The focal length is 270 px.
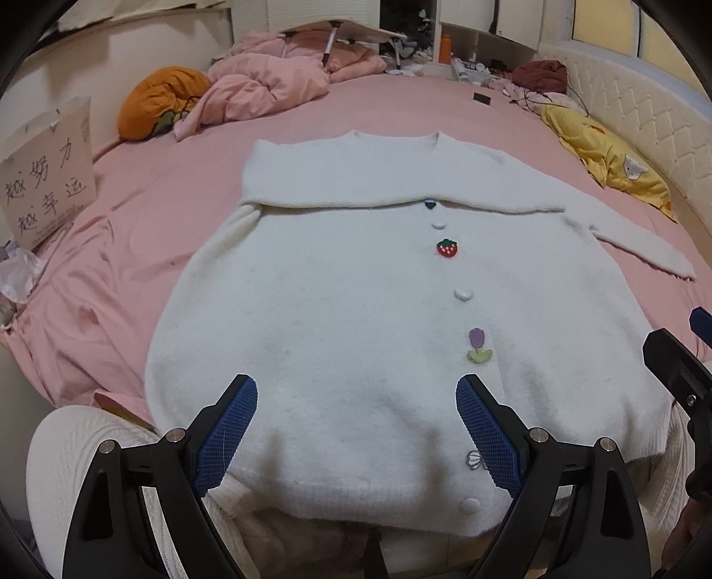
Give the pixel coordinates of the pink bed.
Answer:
(133, 267)

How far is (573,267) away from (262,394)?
1.088 ft

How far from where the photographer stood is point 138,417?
0.15m

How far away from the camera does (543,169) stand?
411 mm

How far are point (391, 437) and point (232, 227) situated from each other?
233 millimetres

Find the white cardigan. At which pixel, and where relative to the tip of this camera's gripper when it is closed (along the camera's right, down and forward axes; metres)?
(356, 311), offset (0.001, -0.029, 0.077)

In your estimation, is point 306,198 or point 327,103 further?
point 327,103

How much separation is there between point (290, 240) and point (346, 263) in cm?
6.4

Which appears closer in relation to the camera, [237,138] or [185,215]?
[185,215]

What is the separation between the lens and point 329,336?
0.20 m

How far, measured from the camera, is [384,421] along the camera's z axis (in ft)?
0.53

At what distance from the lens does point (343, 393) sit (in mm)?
172

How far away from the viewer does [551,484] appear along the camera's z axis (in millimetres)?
45

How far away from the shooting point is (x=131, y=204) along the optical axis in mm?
336

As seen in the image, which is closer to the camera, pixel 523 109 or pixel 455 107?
pixel 455 107

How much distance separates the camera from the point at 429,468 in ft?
0.47

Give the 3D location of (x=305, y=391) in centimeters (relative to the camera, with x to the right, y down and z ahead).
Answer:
(-3.2, 5.8, 17.3)

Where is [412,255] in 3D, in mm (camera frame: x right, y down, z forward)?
(51, -42, 240)

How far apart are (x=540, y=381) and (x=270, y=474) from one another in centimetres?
20.0
